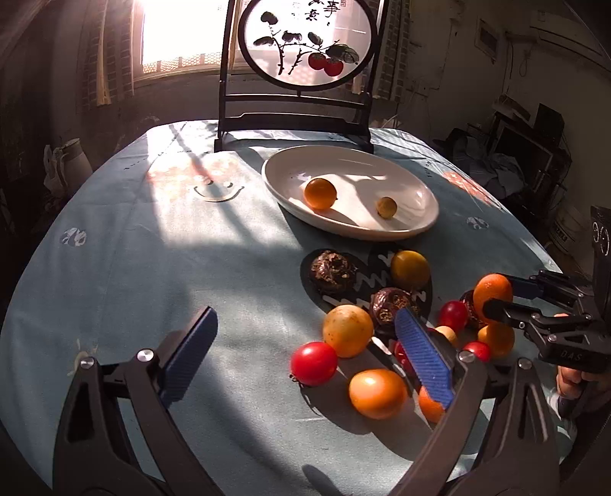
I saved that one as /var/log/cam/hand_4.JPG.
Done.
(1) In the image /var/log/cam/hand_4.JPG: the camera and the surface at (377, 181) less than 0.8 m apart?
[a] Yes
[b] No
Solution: [a] Yes
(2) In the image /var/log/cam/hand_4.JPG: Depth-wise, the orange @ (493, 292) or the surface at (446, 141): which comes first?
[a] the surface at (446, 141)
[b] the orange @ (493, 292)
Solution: [b] the orange @ (493, 292)
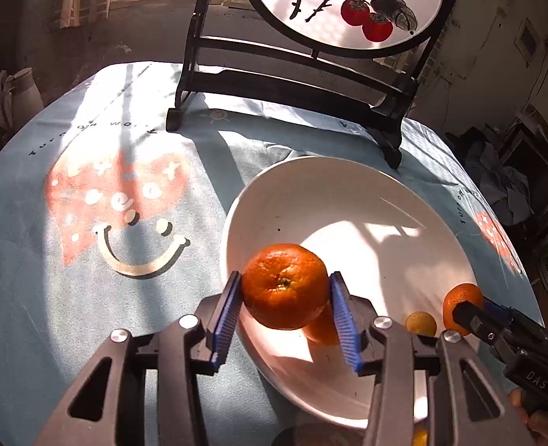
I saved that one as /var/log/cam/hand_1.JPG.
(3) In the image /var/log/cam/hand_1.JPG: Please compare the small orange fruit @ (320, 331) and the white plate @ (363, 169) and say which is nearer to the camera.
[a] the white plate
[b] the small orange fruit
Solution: [b] the small orange fruit
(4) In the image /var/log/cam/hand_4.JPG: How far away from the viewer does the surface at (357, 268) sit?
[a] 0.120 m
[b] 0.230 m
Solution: [b] 0.230 m
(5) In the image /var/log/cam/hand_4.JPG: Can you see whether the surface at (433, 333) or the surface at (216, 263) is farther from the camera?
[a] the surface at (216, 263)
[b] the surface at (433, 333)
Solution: [a] the surface at (216, 263)
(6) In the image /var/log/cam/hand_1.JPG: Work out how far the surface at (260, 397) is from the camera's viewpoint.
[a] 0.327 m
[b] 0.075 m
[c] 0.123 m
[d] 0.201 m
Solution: [c] 0.123 m
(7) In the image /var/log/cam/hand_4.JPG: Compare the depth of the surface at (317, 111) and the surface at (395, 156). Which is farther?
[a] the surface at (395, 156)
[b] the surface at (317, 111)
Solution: [b] the surface at (317, 111)
